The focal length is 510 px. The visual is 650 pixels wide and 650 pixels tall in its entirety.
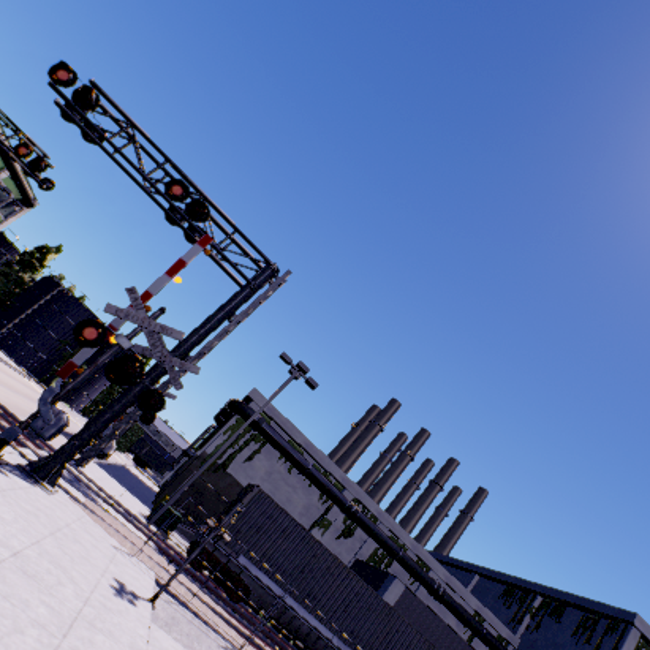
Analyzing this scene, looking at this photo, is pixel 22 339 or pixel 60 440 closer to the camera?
pixel 60 440

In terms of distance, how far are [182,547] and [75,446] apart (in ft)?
48.2

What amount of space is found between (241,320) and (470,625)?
35.2 meters

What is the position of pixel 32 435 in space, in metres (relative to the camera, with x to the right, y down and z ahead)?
(-6.91, 2.79, 12.64)

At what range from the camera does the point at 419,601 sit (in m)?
30.1

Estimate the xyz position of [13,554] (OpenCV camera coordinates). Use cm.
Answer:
(-450, 341, 750)

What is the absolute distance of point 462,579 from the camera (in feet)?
170

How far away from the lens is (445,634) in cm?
2993

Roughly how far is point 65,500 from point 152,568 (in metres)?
3.01

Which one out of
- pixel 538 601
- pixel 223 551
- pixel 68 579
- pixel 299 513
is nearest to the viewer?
pixel 68 579

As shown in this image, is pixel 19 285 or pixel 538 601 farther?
pixel 19 285

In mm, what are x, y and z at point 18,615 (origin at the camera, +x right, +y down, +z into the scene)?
(-3511, 3408, 5834)

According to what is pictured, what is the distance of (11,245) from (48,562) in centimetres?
8877

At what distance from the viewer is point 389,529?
38236mm

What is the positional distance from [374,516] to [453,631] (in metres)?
10.8

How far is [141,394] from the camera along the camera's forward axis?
14073 mm

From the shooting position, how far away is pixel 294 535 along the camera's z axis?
66.5 feet

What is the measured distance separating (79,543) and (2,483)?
6.39ft

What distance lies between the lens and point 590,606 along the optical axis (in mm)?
34730

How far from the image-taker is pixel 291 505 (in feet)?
124

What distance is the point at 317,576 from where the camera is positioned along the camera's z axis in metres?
20.0

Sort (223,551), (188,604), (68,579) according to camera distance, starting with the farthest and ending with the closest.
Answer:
(223,551), (188,604), (68,579)

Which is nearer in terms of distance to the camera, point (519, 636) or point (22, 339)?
point (519, 636)
